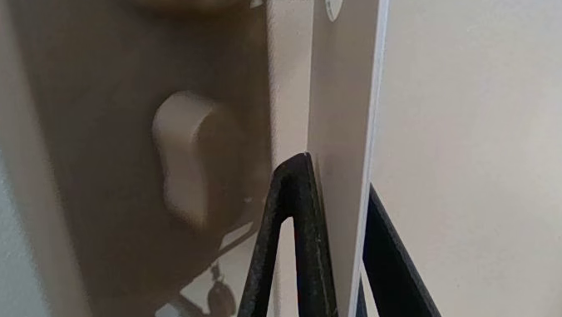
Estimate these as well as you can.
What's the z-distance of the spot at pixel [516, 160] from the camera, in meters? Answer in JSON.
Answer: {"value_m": 0.488}
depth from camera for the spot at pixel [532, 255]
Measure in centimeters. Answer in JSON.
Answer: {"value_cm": 62.3}
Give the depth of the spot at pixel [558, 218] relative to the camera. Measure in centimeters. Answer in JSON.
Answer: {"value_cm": 64.1}
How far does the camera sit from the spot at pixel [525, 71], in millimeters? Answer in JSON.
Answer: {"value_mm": 438}
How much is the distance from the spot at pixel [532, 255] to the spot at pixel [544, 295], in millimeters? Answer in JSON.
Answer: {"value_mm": 147}
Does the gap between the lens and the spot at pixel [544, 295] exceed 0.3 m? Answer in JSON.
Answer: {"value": true}
